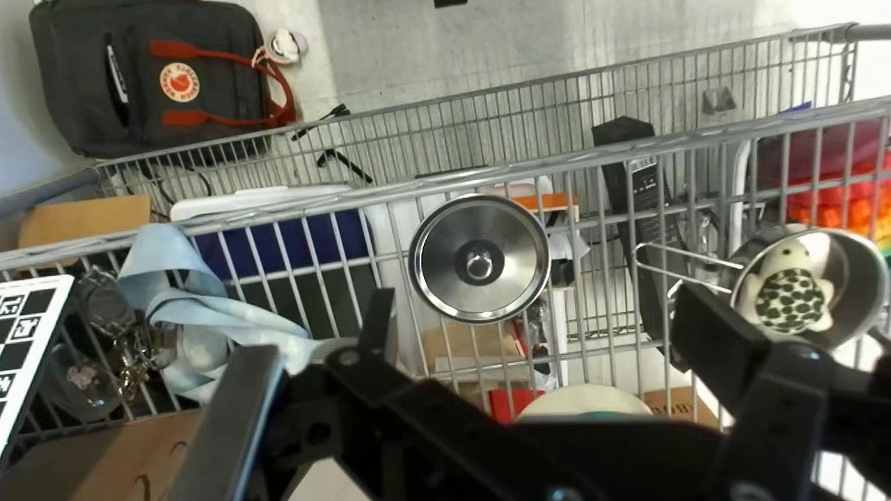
**Question:** camera to the checkered board distance pls
A) 0.37 metres
B) 0.67 metres
C) 2.16 metres
D) 1.20 metres
**Answer:** A)

**Question:** What gripper opening do I need for the silver lid?
A) 0.09 metres
B) 0.16 metres
**Answer:** A)

**Question:** How far from the camera would you say the silver lid is?
A) 0.24 metres
B) 0.35 metres
C) 0.51 metres
D) 0.16 metres
**Answer:** B)

